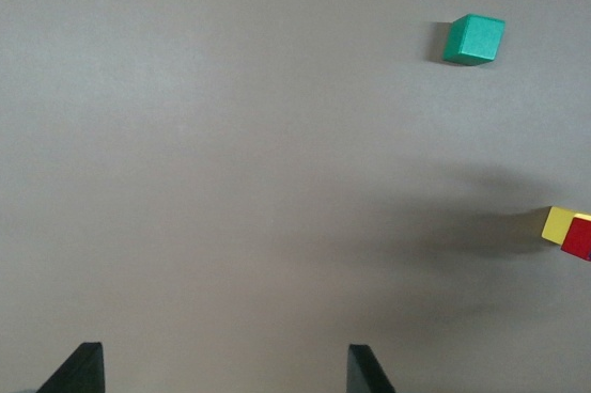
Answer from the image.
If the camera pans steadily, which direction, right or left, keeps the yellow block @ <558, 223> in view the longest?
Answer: Right
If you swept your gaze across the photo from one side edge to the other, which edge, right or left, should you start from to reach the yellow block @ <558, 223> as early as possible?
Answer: Right
